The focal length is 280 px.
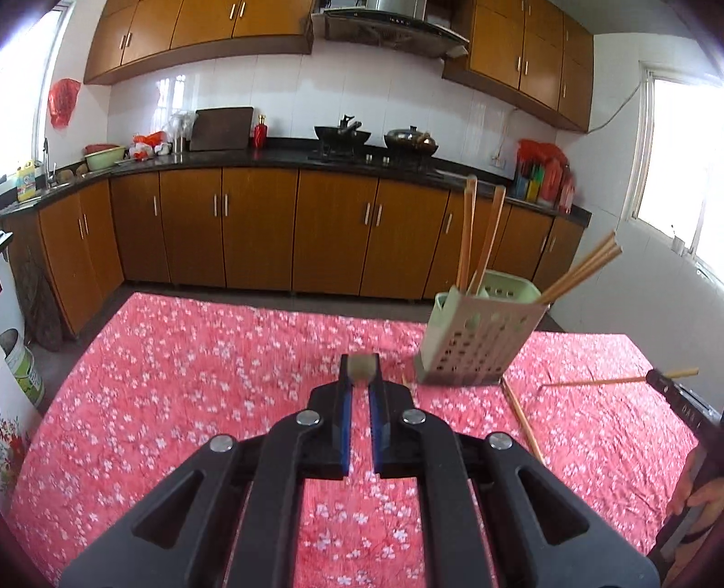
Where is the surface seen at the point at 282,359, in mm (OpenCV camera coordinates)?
(-104, 85, 350)

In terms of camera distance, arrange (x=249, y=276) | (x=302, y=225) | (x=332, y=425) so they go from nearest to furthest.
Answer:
(x=332, y=425) < (x=302, y=225) < (x=249, y=276)

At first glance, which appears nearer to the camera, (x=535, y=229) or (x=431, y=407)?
(x=431, y=407)

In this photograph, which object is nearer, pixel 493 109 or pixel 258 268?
pixel 258 268

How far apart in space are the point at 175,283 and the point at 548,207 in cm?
249.0

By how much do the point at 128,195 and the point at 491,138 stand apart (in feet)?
8.068

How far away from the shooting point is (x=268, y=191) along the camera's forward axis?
4.092 ft

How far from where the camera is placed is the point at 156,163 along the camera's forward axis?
1113 mm

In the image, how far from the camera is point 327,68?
138.4cm

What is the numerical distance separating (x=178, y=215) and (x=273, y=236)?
0.557 m

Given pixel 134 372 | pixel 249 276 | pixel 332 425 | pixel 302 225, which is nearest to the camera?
pixel 332 425

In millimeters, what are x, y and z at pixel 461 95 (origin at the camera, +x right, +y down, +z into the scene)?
(719, -1425, 1546)

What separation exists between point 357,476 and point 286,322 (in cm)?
25.3

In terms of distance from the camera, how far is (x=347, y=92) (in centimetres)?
149.0

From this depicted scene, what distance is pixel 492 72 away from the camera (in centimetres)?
115.7

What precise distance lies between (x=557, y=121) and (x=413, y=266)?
5.595 feet

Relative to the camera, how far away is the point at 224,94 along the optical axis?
4.473ft

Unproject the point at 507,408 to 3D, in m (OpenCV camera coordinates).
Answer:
(0.200, 0.158, 0.326)

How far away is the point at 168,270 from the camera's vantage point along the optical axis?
1379 millimetres

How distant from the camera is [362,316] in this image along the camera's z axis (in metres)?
1.575

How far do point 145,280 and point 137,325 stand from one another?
1.469 m

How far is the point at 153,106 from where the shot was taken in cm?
126.4

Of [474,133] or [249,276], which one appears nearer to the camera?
[249,276]
